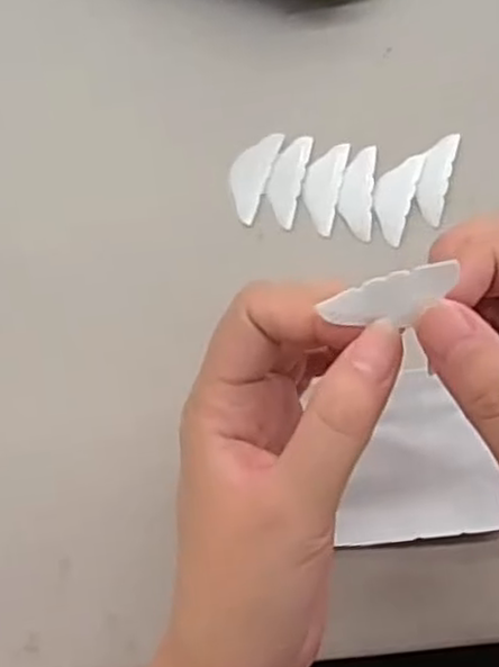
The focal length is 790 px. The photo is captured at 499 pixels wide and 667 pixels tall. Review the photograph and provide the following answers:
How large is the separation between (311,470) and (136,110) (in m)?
0.211

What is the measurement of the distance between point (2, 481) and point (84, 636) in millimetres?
74

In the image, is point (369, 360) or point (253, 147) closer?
point (369, 360)

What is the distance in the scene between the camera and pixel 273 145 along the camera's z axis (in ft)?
1.167

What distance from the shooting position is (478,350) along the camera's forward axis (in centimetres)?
21.1

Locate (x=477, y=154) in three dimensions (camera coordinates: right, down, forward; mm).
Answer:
(99, -77, 353)

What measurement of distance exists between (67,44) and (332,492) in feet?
0.825

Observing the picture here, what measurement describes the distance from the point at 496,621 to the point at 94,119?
0.902ft

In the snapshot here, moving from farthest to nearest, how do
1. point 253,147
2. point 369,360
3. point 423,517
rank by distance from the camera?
point 253,147
point 423,517
point 369,360

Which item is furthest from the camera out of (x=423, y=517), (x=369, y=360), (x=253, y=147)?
(x=253, y=147)

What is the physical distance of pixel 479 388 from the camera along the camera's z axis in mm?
210

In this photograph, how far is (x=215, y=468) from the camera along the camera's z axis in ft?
0.774

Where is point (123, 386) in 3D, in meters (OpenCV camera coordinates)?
(-0.055, 0.023, 0.345)

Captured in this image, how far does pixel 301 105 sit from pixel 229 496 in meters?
0.196

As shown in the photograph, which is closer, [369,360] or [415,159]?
[369,360]

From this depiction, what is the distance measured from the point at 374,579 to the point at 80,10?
0.280m

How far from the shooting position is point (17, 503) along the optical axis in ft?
1.098

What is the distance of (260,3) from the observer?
0.363 m

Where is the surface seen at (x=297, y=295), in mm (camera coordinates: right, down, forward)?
(14, -11, 237)

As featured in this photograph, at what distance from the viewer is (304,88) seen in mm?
358

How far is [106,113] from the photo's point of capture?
0.363 meters

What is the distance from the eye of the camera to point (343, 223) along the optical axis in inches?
13.76
